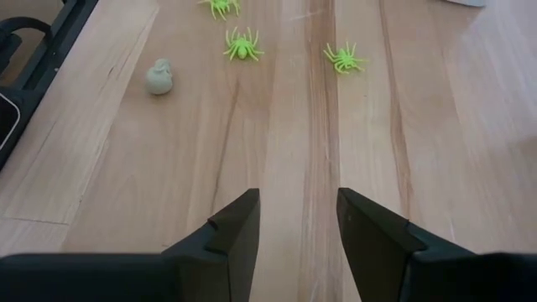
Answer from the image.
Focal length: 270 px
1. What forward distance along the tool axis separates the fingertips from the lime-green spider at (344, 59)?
Depth-wise, along the approach, the lime-green spider at (344, 59) lies in front of the fingers by 12.5 cm.
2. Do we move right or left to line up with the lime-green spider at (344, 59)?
Measured against the claw, the lime-green spider at (344, 59) lies right.
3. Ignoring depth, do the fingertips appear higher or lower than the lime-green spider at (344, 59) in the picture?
In the picture, the fingertips appear lower than the lime-green spider at (344, 59).
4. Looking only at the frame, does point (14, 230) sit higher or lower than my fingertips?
In the frame, point (14, 230) appears lower than the fingertips.
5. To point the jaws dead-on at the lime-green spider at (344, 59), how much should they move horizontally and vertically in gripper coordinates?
Aligning the claw with the lime-green spider at (344, 59) in the gripper's frame takes 4.7 cm right and 4.9 cm up.
